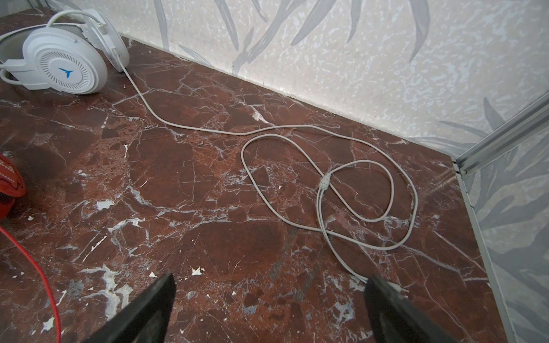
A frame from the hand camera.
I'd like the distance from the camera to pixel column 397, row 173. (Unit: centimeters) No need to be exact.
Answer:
Roughly 38 cm
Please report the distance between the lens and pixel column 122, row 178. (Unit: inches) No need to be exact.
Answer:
Roughly 11 in
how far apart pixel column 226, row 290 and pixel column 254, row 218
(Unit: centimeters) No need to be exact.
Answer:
Roughly 9 cm
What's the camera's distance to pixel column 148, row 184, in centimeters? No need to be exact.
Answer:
Roughly 29 cm
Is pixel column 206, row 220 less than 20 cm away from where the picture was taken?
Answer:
No
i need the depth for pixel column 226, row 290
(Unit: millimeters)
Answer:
Roughly 233 mm
